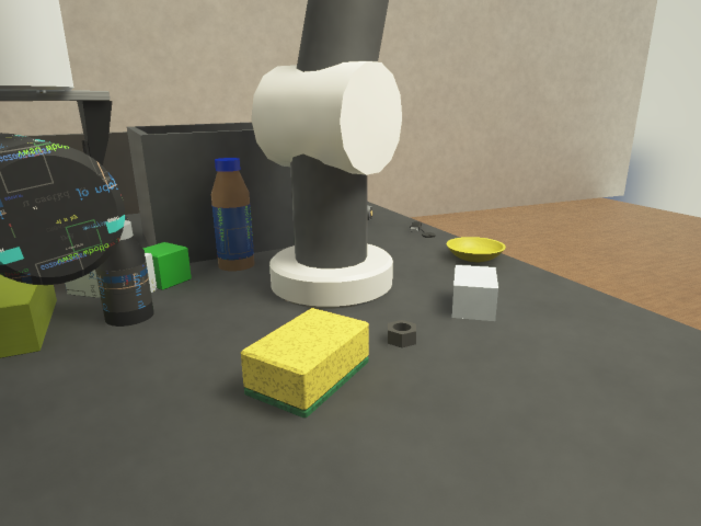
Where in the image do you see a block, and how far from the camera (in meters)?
[170,264], 0.575 meters

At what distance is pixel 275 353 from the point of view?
1.168 feet

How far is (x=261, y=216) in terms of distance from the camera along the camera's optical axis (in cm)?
69.5

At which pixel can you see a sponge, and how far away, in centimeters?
[305, 361], 34.5 centimeters

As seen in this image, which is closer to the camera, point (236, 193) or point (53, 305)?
point (53, 305)

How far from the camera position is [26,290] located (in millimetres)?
450

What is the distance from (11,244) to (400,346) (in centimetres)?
29.9

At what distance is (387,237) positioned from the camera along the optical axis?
0.775 m

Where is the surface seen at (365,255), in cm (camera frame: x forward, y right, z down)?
(55.9, 1.7, -0.8)

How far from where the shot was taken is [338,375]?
0.374 meters

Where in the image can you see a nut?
(401, 333)

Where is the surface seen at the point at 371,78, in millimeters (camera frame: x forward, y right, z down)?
(474, 21, -178)

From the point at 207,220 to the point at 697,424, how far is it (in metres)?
0.564

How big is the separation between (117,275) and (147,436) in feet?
0.639

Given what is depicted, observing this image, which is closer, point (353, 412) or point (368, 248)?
point (353, 412)

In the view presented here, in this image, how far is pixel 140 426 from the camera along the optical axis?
33.8cm

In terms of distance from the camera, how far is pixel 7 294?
443 mm

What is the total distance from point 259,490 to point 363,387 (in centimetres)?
12.1

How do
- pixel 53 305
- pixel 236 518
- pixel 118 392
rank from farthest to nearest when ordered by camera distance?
pixel 53 305 > pixel 118 392 > pixel 236 518

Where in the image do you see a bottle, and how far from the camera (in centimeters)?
(232,217), 61.1 centimeters

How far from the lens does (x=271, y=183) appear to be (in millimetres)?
688
